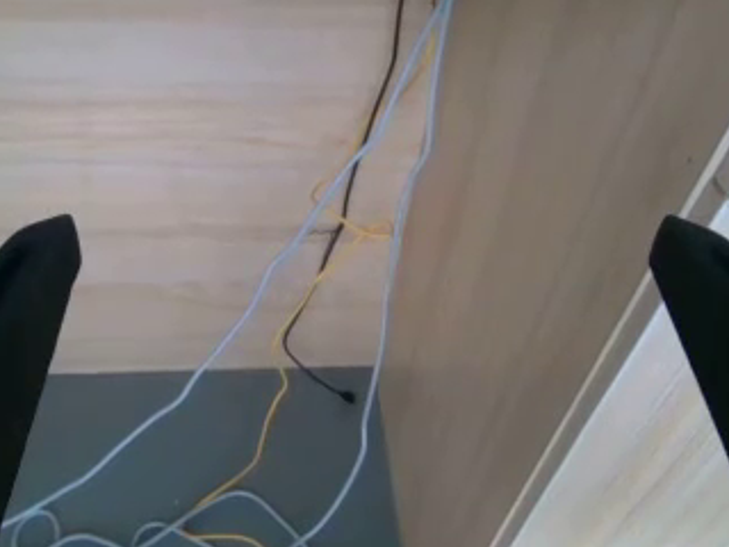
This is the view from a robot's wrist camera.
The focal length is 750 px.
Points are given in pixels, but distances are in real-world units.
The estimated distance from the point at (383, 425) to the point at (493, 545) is 19.1 inches.
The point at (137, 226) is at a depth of 39.0 inches.
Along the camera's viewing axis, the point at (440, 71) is 33.0 inches out.
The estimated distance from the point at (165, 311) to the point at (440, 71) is 21.6 inches.
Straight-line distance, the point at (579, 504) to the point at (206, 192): 22.9 inches.
